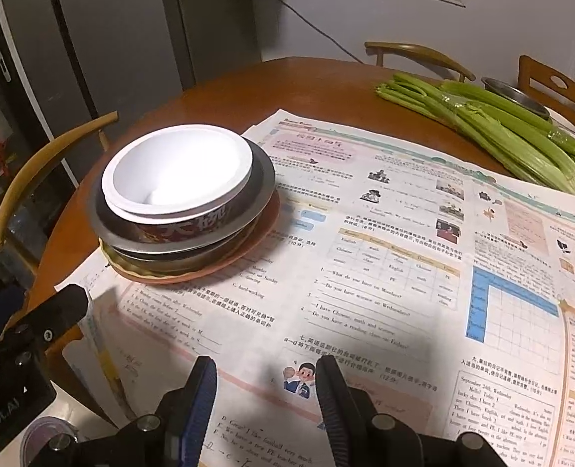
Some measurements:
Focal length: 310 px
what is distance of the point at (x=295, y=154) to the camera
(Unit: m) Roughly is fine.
0.36 m
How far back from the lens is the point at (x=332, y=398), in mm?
86 mm
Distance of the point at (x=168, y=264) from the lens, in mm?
201 mm
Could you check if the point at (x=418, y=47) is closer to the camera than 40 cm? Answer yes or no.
no
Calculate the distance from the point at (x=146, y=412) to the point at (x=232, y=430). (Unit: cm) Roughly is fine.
6 cm
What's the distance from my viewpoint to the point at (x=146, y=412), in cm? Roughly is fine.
16 cm
